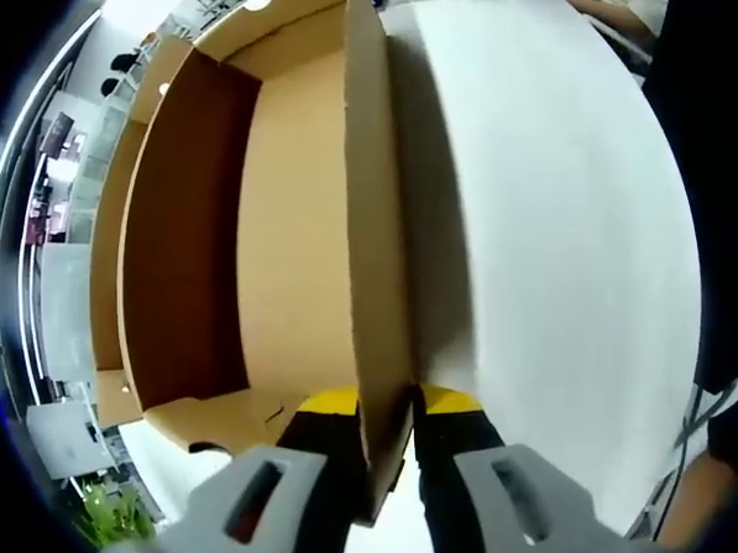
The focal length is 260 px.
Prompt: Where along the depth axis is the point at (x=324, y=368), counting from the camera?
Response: 15.6 centimeters

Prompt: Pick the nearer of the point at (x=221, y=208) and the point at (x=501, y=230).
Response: the point at (x=501, y=230)

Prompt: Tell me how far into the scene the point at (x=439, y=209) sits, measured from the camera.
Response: 13.7 centimeters

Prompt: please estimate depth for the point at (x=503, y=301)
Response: 12.4 centimeters

